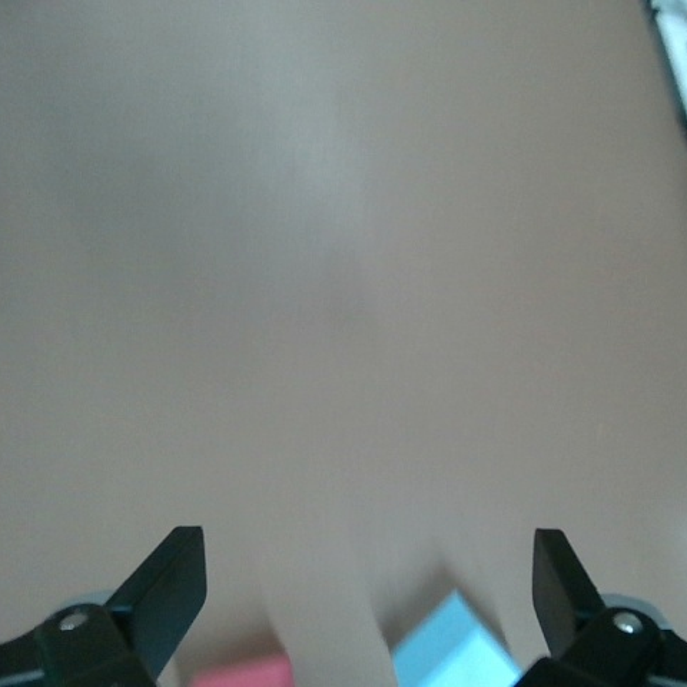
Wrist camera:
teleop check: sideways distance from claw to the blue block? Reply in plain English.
Measured left/right from the fingertips, the blue block sits 1.4 inches to the right.

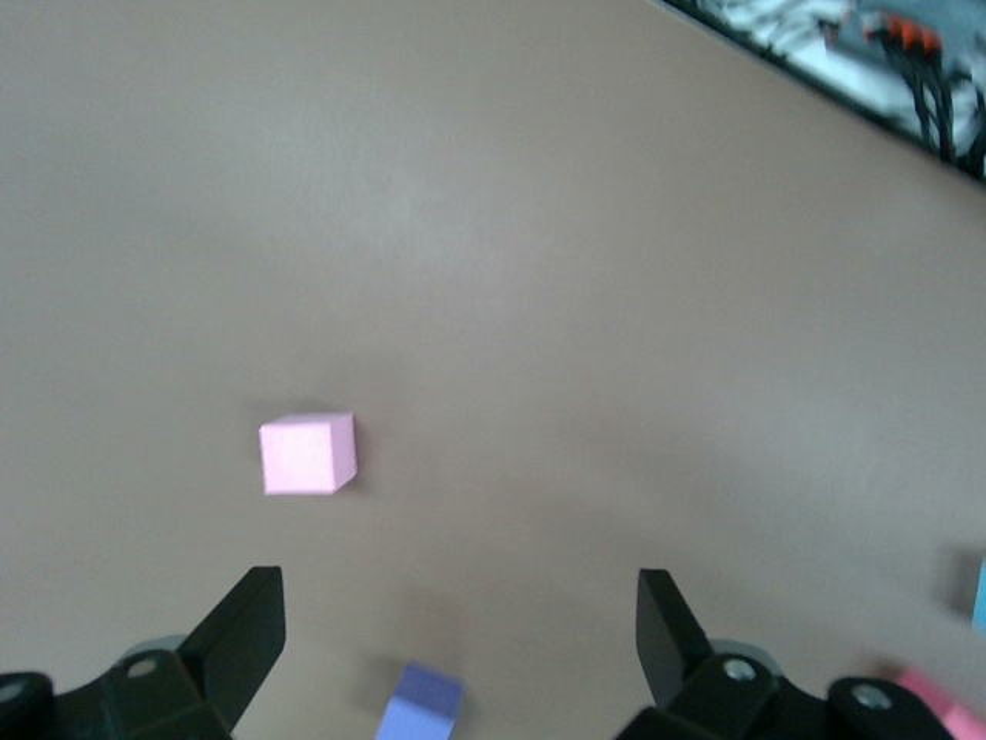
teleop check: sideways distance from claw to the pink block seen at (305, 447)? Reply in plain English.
Measured left/right from the fingertips, the pink block seen at (305, 447) sits 6.1 inches to the left.

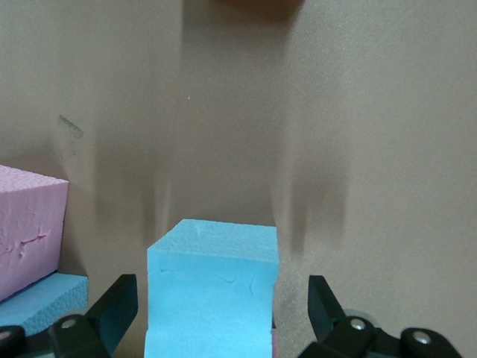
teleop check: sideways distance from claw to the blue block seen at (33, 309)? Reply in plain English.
Measured left/right from the fingertips, the blue block seen at (33, 309) sits 4.0 inches to the left.

